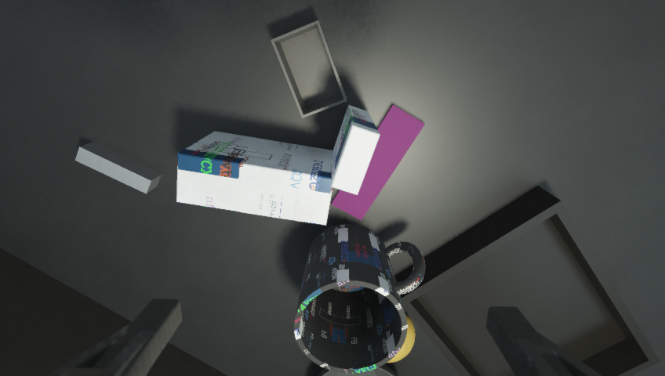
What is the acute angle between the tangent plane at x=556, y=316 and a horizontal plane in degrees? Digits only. 0
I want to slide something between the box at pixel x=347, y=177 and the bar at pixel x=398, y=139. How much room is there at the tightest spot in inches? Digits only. 0.3
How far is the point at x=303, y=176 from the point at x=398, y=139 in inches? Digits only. 4.5
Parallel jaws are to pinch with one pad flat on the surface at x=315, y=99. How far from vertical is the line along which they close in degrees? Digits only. 0
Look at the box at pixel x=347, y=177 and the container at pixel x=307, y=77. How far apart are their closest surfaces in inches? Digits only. 0.3
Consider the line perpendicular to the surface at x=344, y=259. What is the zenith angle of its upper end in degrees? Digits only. 89
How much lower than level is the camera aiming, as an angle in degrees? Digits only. 71
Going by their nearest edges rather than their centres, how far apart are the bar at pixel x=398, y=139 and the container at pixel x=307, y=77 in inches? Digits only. 1.5
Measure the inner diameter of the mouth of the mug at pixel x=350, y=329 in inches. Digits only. 3.2
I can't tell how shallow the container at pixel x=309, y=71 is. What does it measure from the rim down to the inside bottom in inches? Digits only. 1.2
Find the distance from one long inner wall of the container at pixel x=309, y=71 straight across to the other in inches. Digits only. 1.4
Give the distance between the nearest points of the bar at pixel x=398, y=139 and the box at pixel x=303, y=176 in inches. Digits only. 0.4
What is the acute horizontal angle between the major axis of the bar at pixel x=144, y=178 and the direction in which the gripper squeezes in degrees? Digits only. 27
